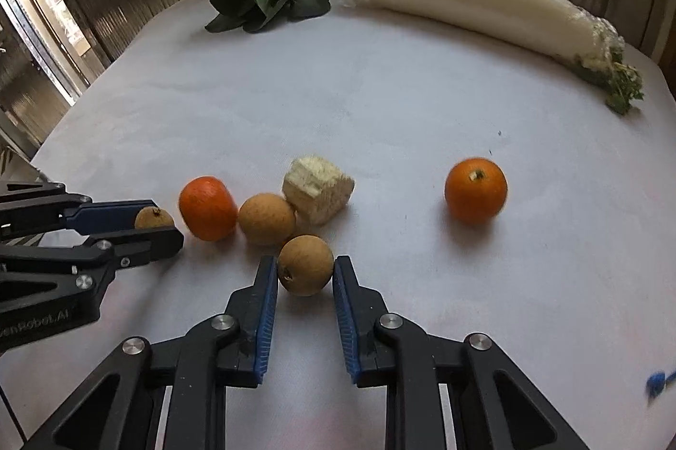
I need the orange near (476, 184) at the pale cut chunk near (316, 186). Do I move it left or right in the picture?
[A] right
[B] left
B
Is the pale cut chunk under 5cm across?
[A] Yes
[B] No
A
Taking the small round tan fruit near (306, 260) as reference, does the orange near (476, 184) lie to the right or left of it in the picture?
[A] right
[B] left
A
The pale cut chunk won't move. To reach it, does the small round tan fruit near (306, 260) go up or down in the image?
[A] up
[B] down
A
